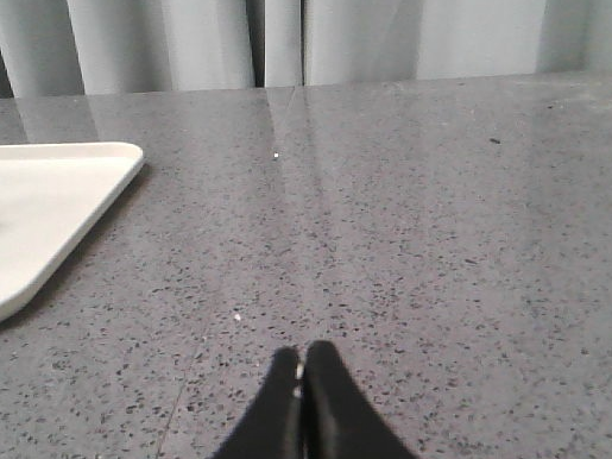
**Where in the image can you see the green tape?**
No green tape visible.

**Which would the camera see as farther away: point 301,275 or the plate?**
The plate.

